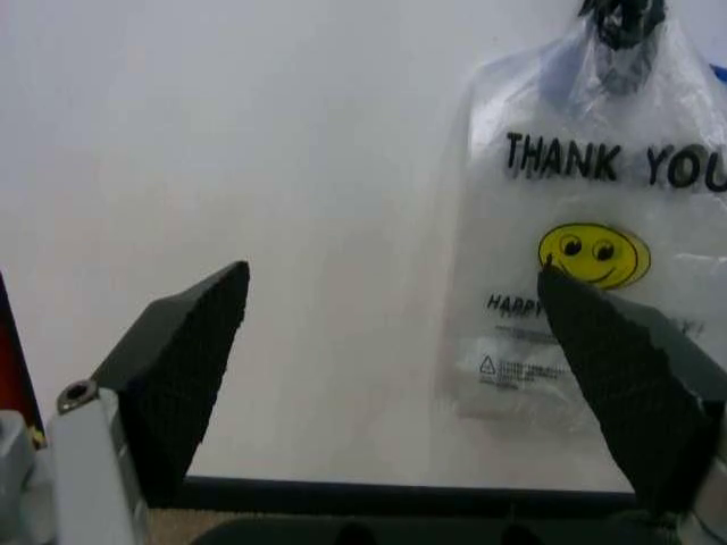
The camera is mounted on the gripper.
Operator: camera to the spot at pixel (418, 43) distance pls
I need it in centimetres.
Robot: The camera is 42.6 cm from the spot at pixel (418, 43).
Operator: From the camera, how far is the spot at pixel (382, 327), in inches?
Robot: 20.6 in from the camera.
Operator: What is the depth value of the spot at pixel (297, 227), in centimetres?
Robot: It's about 48.5 cm away.
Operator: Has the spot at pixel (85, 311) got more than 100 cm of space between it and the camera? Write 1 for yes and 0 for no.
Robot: 0
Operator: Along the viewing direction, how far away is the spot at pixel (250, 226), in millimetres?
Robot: 486 mm or so.
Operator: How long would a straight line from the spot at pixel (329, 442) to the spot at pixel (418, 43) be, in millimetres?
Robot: Estimated: 439 mm.
